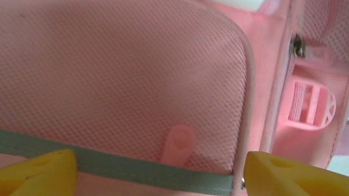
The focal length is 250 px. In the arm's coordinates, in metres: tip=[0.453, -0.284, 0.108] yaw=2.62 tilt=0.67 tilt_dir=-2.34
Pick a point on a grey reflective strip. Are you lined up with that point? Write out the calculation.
Grey reflective strip: pixel (114, 169)
Where the gripper would land if it went straight down: (150, 154)
Gap right in the image ≈ -0.016 m
Gap up in the image ≈ -0.005 m
Image right, in the arm's axes = (cos(yaw), sin(yaw)) = (cos(2.62), sin(2.62)) = (-0.867, 0.498)
Image up, in the arm's axes = (-sin(yaw), cos(yaw)) = (-0.498, -0.867)
Move = gap right · image right + gap up · image up = -0.016 · (-0.867, 0.498) + (-0.005) · (-0.498, -0.867) = (0.016, -0.004) m
Target = tip + move = (0.453, -0.284) + (0.016, -0.004) = (0.469, -0.288) m
Distance to move = √(0.016² + (-0.004)²) = 0.016 m
Lined up (within 0.02 m)? 0.016 < 0.02, so yes
